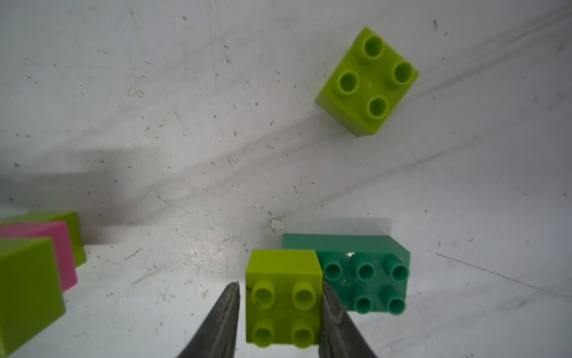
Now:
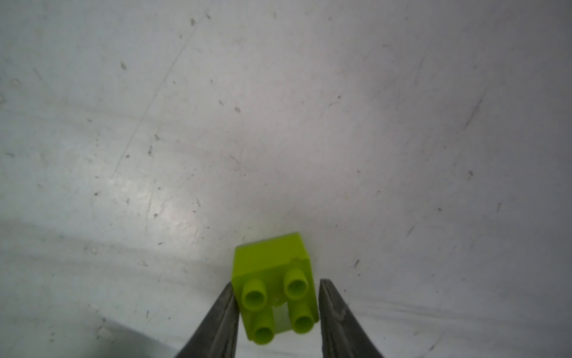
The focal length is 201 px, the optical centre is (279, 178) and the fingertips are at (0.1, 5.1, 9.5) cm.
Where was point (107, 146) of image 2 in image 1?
[204, 77]
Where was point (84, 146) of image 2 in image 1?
[192, 88]
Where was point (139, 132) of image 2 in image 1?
[215, 53]
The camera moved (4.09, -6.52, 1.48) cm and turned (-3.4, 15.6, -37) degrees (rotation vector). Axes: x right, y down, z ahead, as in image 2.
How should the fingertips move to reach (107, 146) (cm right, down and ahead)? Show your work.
In image 1: (204, 77)
Lens distortion: small
Corrected for the turn = (204, 77) rotated by (3.4, -15.6, 37) degrees = (230, 4)
Disparity in y = 4 − 146 = -142 px
Pixels from centre = 4 − 178 = -174 px
Depth = (focal length × move down − pixels from centre × move ahead) / disparity = (201 × (-6.52) − (-174) × 1.48) / (-142) = (-1310.52 − (-257.52)) / (-142) = -1053 / (-142) = 7.4 cm
Right of the camera = (x − centre x) × depth / focal length = (107 − 279) × 7.4 / 201 = -6.3 cm
Down from the camera = (y − centre y) × depth / focal length = (146 − 178) × 7.4 / 201 = -1.2 cm
From the fingertips = (right, down, depth) − fingertips = (-6.3, -1.2, 7.4) − (0.1, 5.1, 9.5) = (-6.4, -6.3, -2.1) cm
Would the fingertips close on that exact spot? no
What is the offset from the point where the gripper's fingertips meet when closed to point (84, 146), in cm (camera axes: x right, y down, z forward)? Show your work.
In image 1: (192, 88)
Lens distortion: small
Corrected for the turn = (192, 88) rotated by (3.4, -15.6, 37) degrees = (210, 3)
Disparity in y = 3 − 146 = -143 px
Pixels from centre = 3 − 178 = -175 px
Depth = (focal length × move down − pixels from centre × move ahead) / disparity = (201 × (-6.52) − (-175) × 1.48) / (-143) = (-1310.52 − (-259)) / (-143) = -1051.52 / (-143) = 7.4 cm
Right of the camera = (x − centre x) × depth / focal length = (84 − 279) × 7.4 / 201 = -7.2 cm
Down from the camera = (y − centre y) × depth / focal length = (146 − 178) × 7.4 / 201 = -1.2 cm
From the fingertips = (right, down, depth) − fingertips = (-7.2, -1.2, 7.4) − (0.1, 5.1, 9.5) = (-7.3, -6.3, -2.1) cm
Would the fingertips close on that exact spot? no
